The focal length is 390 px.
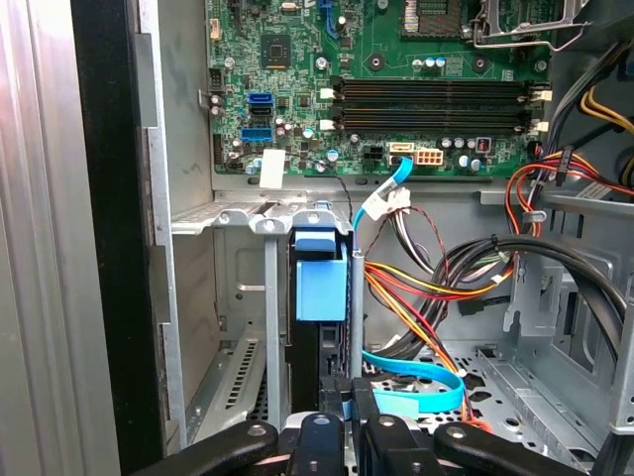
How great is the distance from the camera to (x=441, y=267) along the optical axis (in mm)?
276

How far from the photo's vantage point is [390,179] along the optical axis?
244mm

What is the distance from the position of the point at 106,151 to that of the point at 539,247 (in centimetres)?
24.3

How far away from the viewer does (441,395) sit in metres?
0.186

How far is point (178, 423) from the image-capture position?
0.547 feet

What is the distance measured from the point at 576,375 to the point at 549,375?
3.1 centimetres

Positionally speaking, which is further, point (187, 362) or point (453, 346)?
point (453, 346)

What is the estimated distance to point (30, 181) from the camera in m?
0.313

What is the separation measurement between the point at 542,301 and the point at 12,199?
0.414 m

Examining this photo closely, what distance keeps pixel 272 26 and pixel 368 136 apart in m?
0.102

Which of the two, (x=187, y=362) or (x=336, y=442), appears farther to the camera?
(x=187, y=362)

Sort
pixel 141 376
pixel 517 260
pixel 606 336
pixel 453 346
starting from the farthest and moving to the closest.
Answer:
pixel 453 346 > pixel 517 260 > pixel 606 336 > pixel 141 376

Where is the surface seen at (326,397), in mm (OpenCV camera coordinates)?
(3, 55, 139)

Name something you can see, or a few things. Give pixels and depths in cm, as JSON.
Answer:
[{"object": "disk", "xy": [319, 283], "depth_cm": 16.5}]

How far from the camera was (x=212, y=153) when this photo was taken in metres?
0.290

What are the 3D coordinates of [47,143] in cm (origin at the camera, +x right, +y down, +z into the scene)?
(-21.5, -7.9, 30.8)

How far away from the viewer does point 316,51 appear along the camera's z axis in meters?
0.276

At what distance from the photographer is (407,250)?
28.7cm
